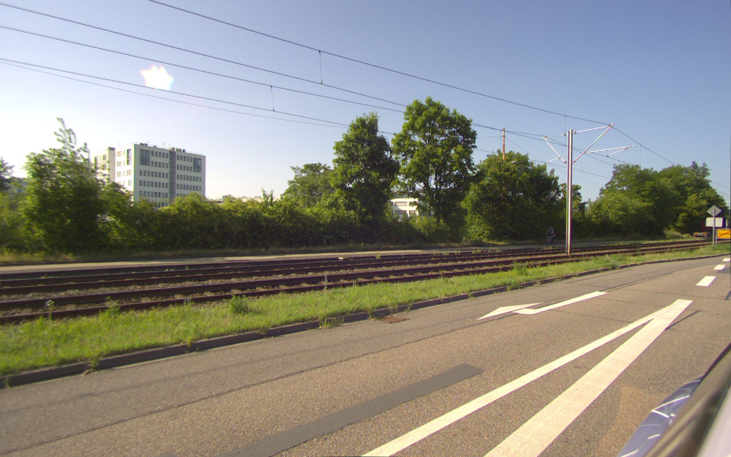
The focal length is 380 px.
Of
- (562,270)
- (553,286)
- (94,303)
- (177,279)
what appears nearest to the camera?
(94,303)

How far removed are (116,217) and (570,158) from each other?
25221mm

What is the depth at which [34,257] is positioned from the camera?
51.1 ft

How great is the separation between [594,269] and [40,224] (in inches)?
884

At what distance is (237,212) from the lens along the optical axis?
21417 millimetres

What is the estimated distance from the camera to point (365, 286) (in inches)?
359

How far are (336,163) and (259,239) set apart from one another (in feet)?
25.0

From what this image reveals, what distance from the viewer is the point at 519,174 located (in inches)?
1456

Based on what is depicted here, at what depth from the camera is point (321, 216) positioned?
83.0ft

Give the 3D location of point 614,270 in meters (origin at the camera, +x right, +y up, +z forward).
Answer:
(9.19, -1.61, 13.68)

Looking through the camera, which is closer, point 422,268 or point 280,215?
point 422,268

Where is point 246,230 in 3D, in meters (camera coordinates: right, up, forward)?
(-6.48, -0.38, 21.54)

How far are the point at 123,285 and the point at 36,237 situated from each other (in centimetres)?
1000

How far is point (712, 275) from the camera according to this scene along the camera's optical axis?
11.9 m

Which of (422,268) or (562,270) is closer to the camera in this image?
(562,270)

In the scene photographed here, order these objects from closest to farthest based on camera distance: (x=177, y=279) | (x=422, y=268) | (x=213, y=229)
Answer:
(x=177, y=279) < (x=422, y=268) < (x=213, y=229)

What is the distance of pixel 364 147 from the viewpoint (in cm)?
2555

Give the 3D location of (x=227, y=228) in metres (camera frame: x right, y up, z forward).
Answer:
(-7.29, -0.22, 20.65)

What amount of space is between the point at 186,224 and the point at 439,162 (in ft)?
59.9

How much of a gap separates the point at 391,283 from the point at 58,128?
52.8ft

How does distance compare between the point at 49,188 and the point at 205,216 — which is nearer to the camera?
the point at 49,188

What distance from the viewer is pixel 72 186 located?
16.8m

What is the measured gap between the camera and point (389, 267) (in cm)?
1488
